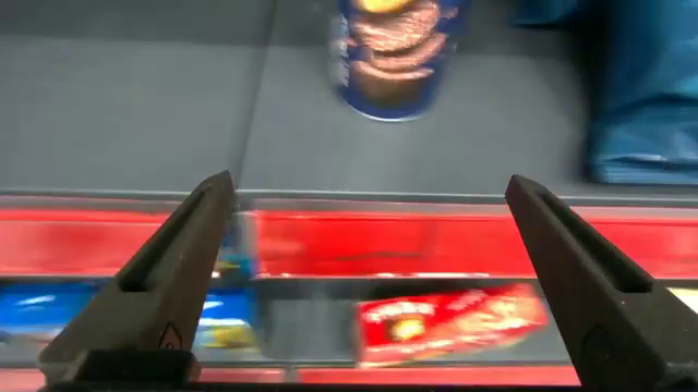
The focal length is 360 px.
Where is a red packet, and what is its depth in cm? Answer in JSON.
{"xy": [452, 322], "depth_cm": 45.0}
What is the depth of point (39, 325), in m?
0.408
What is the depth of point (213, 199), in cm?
10.4
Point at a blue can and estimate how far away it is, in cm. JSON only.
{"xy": [399, 49], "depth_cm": 18.8}
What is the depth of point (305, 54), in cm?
25.7
